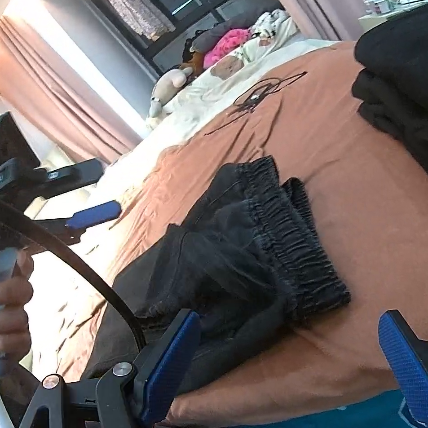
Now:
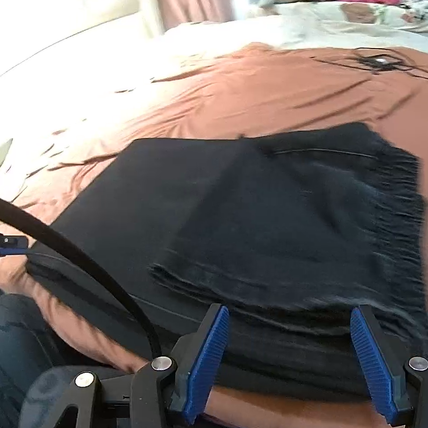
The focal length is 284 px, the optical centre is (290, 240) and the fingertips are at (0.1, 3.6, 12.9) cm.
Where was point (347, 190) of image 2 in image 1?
[230, 214]
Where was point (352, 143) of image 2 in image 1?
[224, 182]
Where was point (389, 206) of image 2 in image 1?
[259, 202]
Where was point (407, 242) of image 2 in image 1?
[278, 212]
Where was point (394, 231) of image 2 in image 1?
[267, 214]
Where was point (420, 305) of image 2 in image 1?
[310, 246]
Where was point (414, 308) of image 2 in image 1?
[303, 252]
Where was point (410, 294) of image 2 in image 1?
[294, 243]
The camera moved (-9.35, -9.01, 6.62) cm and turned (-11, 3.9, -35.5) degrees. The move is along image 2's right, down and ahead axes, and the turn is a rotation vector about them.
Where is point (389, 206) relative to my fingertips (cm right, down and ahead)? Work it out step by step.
Match in image 1: (259, 202)
Lens distortion: small
Without the rotation = (259, 202) rotated by (11, -3.9, 35.5) degrees = (285, 130)
Disparity in x = 285 − 389 = -104 px
Pixels from centre = 285 − 290 = -5 px
Depth = (focal length × move right − pixels from centre × move ahead) ÷ disparity = (284 × (-9.35) − (-5) × 6.62) ÷ (-104) = (-2655.4 − (-33.1)) ÷ (-104) = -2622.3 ÷ (-104) = 25.2 cm
Right of the camera ≈ 9.2 cm
Down from the camera ≈ -3.1 cm
Offset = (right, down, depth) − fingertips = (9.2, -3.1, 25.2) − (0.1, 3.6, 12.9) = (9.1, -6.7, 12.3) cm
If I closed now, would that point be between the fingertips? no
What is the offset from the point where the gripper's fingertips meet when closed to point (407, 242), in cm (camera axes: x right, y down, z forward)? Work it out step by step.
Match in image 1: (278, 212)
Lens distortion: small
Without the rotation = (278, 212) rotated by (11, -3.9, 35.5) degrees = (295, 151)
Disparity in x = 295 − 407 = -112 px
Pixels from centre = 295 − 290 = 5 px
Depth = (focal length × move right − pixels from centre × move ahead) ÷ disparity = (284 × (-9.35) − 5 × 6.62) ÷ (-112) = (-2655.4 − 33.1) ÷ (-112) = -2688.5 ÷ (-112) = 24.0 cm
Right of the camera ≈ 10.5 cm
Down from the camera ≈ 0.2 cm
Offset = (right, down, depth) − fingertips = (10.5, 0.2, 24.0) − (0.1, 3.6, 12.9) = (10.4, -3.4, 11.1) cm
If I closed now, would that point be between the fingertips? no
